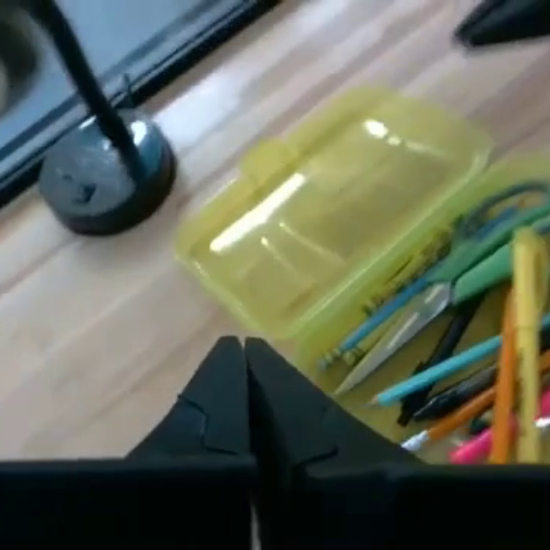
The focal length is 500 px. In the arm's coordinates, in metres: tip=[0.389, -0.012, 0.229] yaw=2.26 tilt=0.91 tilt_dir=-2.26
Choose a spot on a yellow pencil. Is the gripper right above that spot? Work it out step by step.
Yellow pencil: at (530, 257)
Spot straight below the gripper: (310, 498)
Error right in the image ≈ 0.147 m
Error up in the image ≈ 0.124 m
Image right, in the arm's axes = (cos(yaw), sin(yaw)) = (cos(2.26), sin(2.26)) = (-0.636, 0.772)
Image up, in the arm's axes = (-sin(yaw), cos(yaw)) = (-0.772, -0.636)
Move = error right · image right + error up · image up = 0.147 · (-0.636, 0.772) + 0.124 · (-0.772, -0.636) = (-0.189, 0.035) m
Goal = tip + move = (0.389, -0.012) + (-0.189, 0.035) = (0.200, 0.023) m
Distance to move = √((-0.189)² + 0.035²) = 0.192 m
Lined up (within 0.02 m)? 0.192 ≥ 0.02, so no
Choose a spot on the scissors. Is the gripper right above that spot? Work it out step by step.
Scissors: at (477, 266)
Spot straight below the gripper: (310, 498)
Error right in the image ≈ 0.121 m
Error up in the image ≈ 0.128 m
Image right, in the arm's axes = (cos(yaw), sin(yaw)) = (cos(2.26), sin(2.26)) = (-0.636, 0.772)
Image up, in the arm's axes = (-sin(yaw), cos(yaw)) = (-0.772, -0.636)
Move = error right · image right + error up · image up = 0.121 · (-0.636, 0.772) + 0.128 · (-0.772, -0.636) = (-0.176, 0.012) m
Goal = tip + move = (0.389, -0.012) + (-0.176, 0.012) = (0.213, 0.000) m
Distance to move = √((-0.176)² + 0.012²) = 0.176 m
Lined up (within 0.02 m)? 0.176 ≥ 0.02, so no
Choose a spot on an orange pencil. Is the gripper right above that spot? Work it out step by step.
Orange pencil: at (507, 352)
Spot straight below the gripper: (310, 498)
Error right in the image ≈ 0.123 m
Error up in the image ≈ 0.070 m
Image right, in the arm's axes = (cos(yaw), sin(yaw)) = (cos(2.26), sin(2.26)) = (-0.636, 0.772)
Image up, in the arm's axes = (-sin(yaw), cos(yaw)) = (-0.772, -0.636)
Move = error right · image right + error up · image up = 0.123 · (-0.636, 0.772) + 0.070 · (-0.772, -0.636) = (-0.132, 0.050) m
Goal = tip + move = (0.389, -0.012) + (-0.132, 0.050) = (0.257, 0.038) m
Distance to move = √((-0.132)² + 0.050²) = 0.141 m
Lined up (within 0.02 m)? 0.141 ≥ 0.02, so no
